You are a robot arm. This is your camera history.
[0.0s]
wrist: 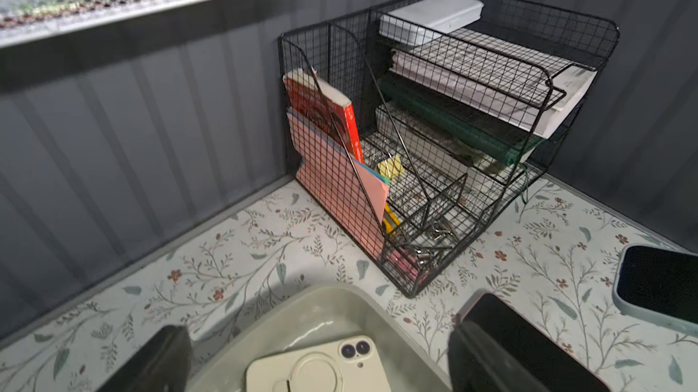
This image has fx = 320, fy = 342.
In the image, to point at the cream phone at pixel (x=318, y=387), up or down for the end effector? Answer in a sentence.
Move down in the image.
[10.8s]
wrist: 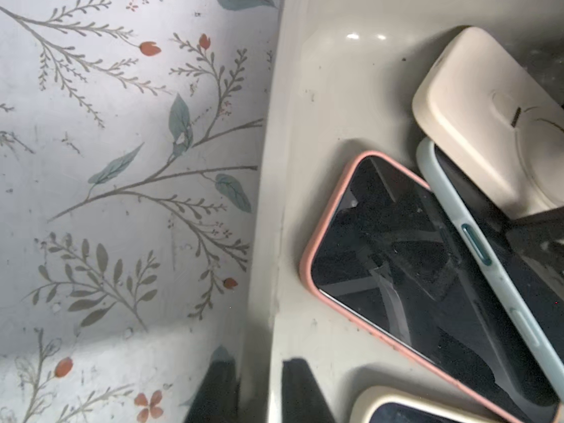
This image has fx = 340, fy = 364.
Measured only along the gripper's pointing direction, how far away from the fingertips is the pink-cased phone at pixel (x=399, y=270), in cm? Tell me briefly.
Approximately 6.1 cm.
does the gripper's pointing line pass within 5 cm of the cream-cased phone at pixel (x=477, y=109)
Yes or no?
No
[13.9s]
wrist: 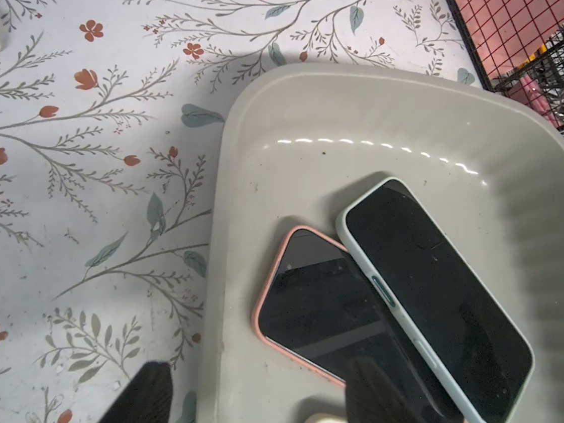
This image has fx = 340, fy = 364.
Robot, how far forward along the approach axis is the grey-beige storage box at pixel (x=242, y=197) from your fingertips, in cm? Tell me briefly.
Approximately 14.1 cm.
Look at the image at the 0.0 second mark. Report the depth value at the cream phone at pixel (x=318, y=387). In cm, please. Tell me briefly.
Approximately 34.3 cm.
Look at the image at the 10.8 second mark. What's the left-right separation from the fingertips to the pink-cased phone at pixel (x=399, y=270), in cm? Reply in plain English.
For the pink-cased phone at pixel (x=399, y=270): 6.7 cm to the right.
